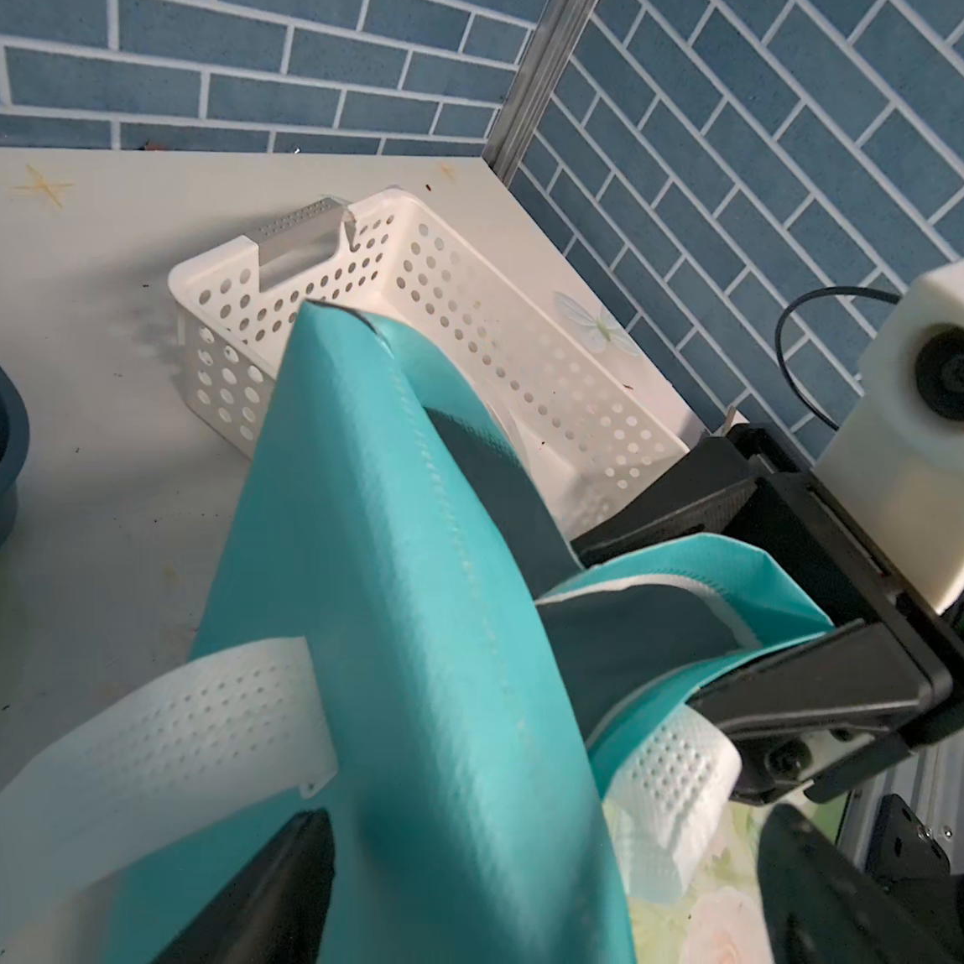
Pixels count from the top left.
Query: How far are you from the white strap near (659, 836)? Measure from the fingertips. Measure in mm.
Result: roughly 22 mm
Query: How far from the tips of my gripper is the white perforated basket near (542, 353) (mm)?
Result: roughly 386 mm
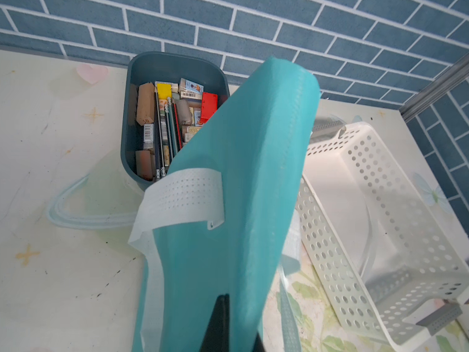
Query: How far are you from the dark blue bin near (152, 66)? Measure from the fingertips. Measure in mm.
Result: roughly 395 mm
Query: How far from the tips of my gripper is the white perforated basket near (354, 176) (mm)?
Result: roughly 449 mm
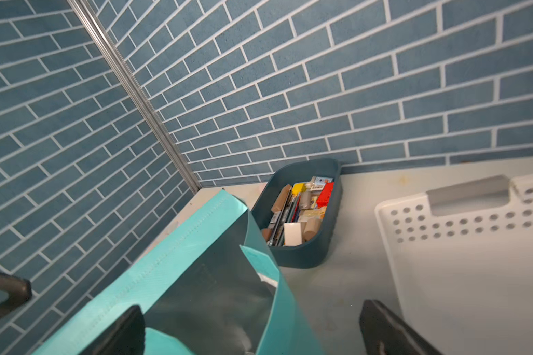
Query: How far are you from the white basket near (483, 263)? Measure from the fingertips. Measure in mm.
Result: roughly 356 mm
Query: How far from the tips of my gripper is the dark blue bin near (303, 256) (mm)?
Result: roughly 294 mm
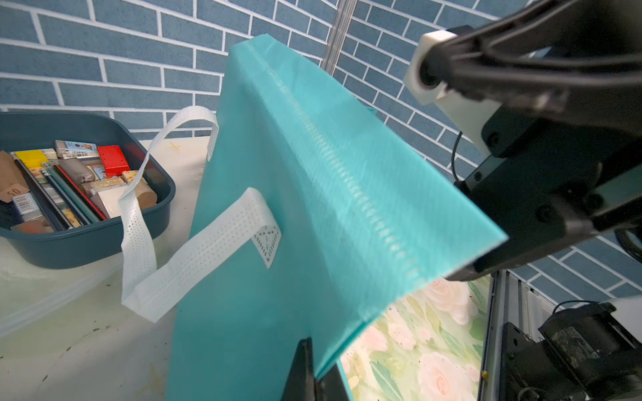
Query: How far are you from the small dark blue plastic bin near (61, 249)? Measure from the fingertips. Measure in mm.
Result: roughly 289 mm
